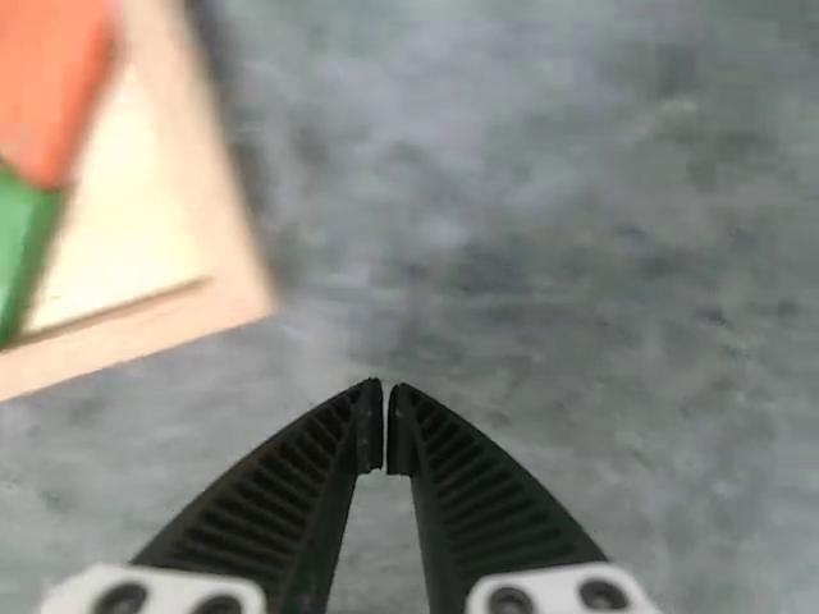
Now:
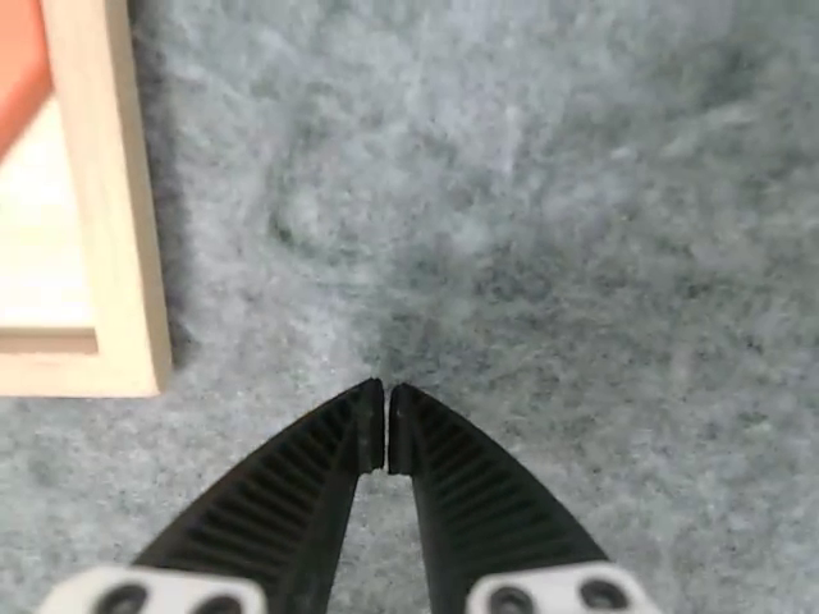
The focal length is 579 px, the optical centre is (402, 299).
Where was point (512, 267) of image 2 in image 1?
[483, 260]
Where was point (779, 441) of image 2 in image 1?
[753, 412]
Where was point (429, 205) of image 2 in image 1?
[403, 205]
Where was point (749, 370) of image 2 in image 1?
[717, 344]
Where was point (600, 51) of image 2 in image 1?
[550, 54]
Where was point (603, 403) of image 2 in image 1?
[581, 384]
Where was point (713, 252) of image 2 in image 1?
[672, 234]
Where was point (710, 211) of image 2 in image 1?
[666, 195]
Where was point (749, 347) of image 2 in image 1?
[714, 322]
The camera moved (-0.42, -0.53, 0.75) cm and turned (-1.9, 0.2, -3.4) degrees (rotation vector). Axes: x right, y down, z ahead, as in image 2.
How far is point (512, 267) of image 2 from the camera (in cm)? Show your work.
Match in image 1: (483, 260)
Lens distortion: small
Without the rotation = (483, 260) rotated by (1.9, -0.2, 3.4) degrees = (484, 246)
Shift in x = 484 − 512 = -28 px
Pixels from centre = 484 − 402 = 82 px
Depth = (focal length × move right − pixels from centre × move ahead) ÷ shift = (579 × (-0.42) − 82 × 0.75) ÷ (-28) = (-243.18 − 61.5) ÷ (-28) = -304.68 ÷ (-28) = 10.9 cm
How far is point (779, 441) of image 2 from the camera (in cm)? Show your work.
Match in image 1: (753, 412)
Lens distortion: small
Without the rotation = (753, 412) rotated by (1.9, -0.2, 3.4) degrees = (741, 412)
Shift in x = 741 − 779 = -38 px
Pixels from centre = 741 − 402 = 339 px
Depth = (focal length × move right − pixels from centre × move ahead) ÷ shift = (579 × (-0.42) − 339 × 0.75) ÷ (-38) = (-243.18 − 254.25) ÷ (-38) = -497.43 ÷ (-38) = 13.1 cm
